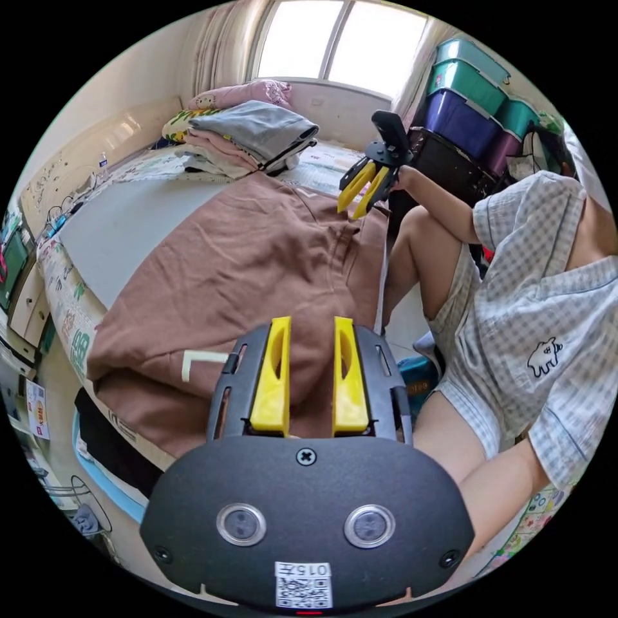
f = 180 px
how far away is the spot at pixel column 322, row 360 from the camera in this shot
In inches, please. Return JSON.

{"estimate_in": 8.1}

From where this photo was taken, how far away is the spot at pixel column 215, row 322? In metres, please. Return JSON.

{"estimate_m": 0.194}

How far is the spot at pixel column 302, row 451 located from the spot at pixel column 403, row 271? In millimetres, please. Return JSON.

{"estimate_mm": 613}

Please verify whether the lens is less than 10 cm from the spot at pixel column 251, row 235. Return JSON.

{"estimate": false}

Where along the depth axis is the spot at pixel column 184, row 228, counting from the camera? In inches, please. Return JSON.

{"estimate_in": 10.4}

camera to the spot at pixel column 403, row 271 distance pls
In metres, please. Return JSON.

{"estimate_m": 0.544}

